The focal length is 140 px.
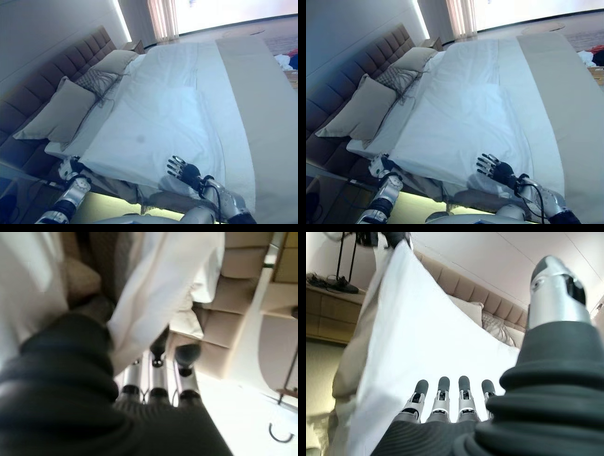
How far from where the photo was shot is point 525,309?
1.852 m

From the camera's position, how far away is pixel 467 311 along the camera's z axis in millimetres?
1256
